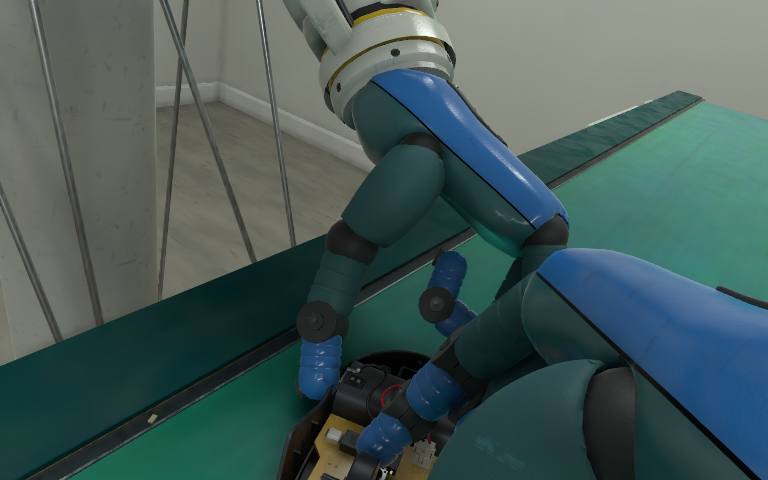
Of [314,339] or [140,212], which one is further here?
[140,212]

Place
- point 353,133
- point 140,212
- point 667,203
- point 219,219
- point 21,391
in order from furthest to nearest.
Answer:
1. point 353,133
2. point 219,219
3. point 140,212
4. point 667,203
5. point 21,391

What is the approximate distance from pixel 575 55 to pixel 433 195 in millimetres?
1798

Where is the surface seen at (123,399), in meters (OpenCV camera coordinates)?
(-0.096, 0.059, 0.198)

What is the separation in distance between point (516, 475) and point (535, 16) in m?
1.988

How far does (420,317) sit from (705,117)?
3.069 ft

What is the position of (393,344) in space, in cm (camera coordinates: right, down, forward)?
(0.5, 5.0, 25.8)

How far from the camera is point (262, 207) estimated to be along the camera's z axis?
1962 mm

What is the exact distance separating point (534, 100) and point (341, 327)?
1867mm

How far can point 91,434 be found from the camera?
0.183 meters

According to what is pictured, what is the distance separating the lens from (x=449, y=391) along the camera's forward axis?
16.2cm

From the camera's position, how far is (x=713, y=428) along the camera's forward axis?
0.198ft

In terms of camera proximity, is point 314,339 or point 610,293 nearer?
point 610,293

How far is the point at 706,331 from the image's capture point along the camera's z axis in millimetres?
72

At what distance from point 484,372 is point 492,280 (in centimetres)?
17.7

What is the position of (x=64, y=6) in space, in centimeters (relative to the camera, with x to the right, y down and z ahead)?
(-26.6, -19.4, 44.9)

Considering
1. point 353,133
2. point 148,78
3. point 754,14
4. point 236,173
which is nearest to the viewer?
point 148,78

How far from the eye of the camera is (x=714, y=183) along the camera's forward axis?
610mm

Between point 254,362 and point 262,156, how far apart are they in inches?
88.06

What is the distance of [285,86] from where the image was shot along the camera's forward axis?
263.0 centimetres

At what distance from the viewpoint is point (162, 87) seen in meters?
2.640

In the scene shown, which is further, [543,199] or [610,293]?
[543,199]

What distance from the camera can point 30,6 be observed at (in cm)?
35.2
